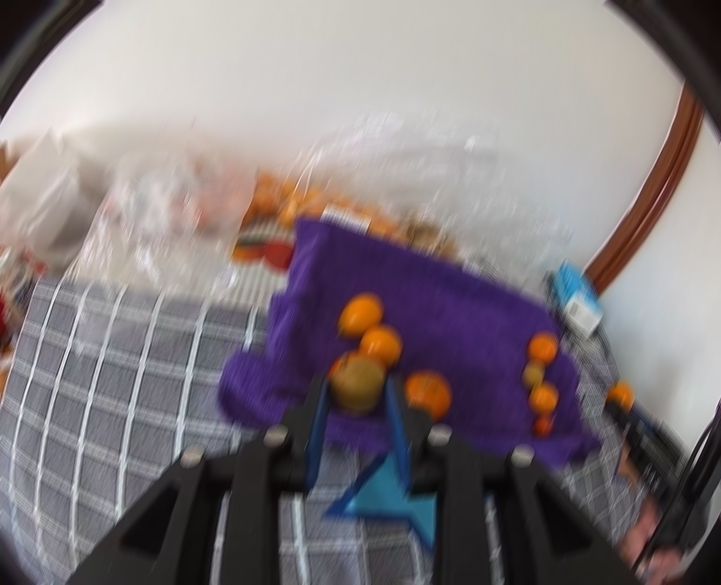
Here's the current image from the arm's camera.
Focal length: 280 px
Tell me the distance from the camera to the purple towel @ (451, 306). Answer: Relative to the camera, the purple towel @ (451, 306) sits at a depth of 310mm.
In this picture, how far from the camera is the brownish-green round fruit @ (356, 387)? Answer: The brownish-green round fruit @ (356, 387) lies at roughly 116mm from the camera.
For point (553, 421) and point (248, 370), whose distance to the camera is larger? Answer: Of point (553, 421) and point (248, 370), the more remote from the camera is point (553, 421).
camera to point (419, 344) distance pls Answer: Point (419, 344) sits 257mm from the camera.
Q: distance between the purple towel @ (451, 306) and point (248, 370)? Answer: The purple towel @ (451, 306) and point (248, 370) are 238mm apart.
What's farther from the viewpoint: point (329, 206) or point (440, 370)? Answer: Of point (329, 206) and point (440, 370), the more distant from the viewpoint is point (329, 206).
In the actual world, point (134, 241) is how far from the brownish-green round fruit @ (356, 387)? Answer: The distance separating point (134, 241) and the brownish-green round fruit @ (356, 387) is roughly 237mm.
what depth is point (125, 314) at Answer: Measured from the camera, point (125, 314) is 173mm away.
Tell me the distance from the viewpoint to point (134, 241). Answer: The distance from the camera to point (134, 241) is 189mm.
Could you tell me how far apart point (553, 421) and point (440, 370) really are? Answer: The 3D distance between point (553, 421) and point (440, 370) comes to 170mm.
